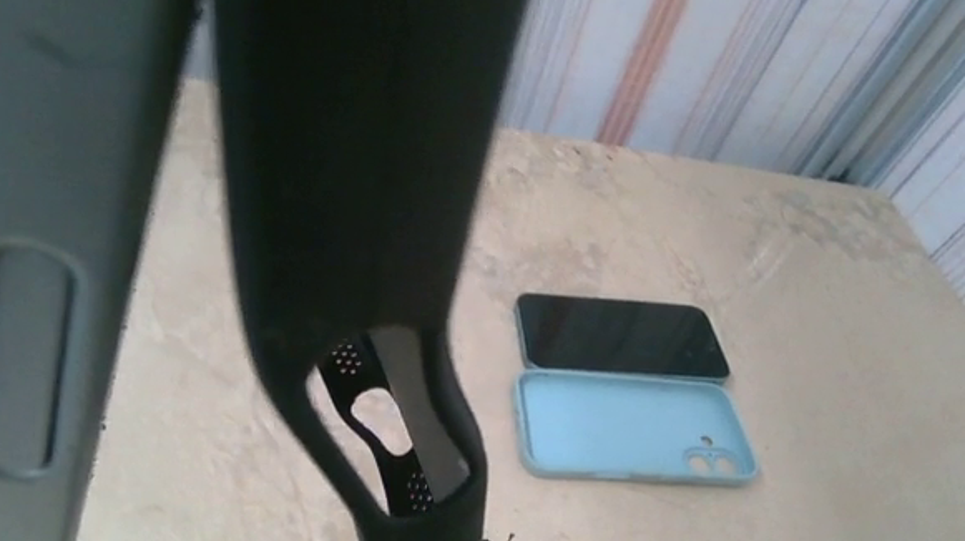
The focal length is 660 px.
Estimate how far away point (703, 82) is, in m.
0.648
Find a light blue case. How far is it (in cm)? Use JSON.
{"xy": [597, 425], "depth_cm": 41.0}
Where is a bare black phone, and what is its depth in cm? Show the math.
Location: (593, 334)
Edge pixels: (519, 328), (717, 344)
Size in pixels = sqrt((717 - 519)^2 + (344 - 328)^2) = 199 px
Real size: about 14.6 cm
Depth = focal length * real size / size in pixels = 660 * 14.6 / 199 = 48.4 cm
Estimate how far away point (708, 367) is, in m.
0.451
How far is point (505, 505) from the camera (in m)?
0.368
